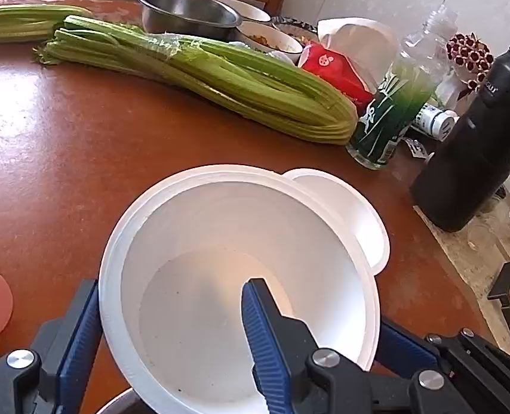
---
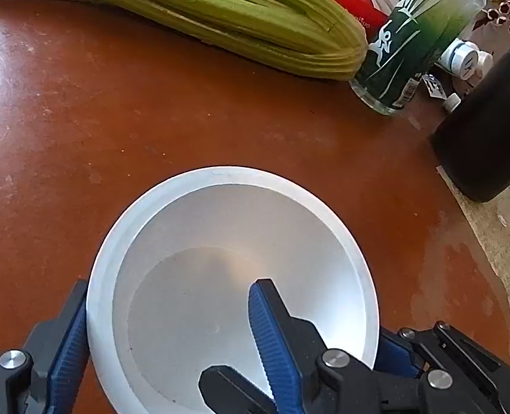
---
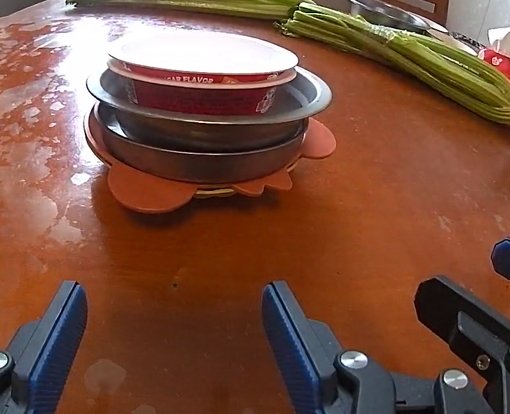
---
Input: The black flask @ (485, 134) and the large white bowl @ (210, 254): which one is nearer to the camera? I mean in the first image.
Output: large white bowl
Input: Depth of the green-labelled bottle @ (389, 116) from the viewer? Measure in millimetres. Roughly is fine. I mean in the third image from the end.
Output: 421
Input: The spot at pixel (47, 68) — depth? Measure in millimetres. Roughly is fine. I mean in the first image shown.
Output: 360
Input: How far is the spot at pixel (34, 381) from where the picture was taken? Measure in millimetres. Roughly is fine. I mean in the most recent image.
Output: 63
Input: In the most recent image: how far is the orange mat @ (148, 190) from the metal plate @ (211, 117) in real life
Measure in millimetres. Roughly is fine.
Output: 50
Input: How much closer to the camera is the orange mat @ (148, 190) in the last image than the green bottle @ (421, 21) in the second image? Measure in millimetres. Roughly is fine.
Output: 77
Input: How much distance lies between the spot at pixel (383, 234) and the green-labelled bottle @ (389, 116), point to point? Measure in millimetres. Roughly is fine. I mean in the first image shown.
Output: 190
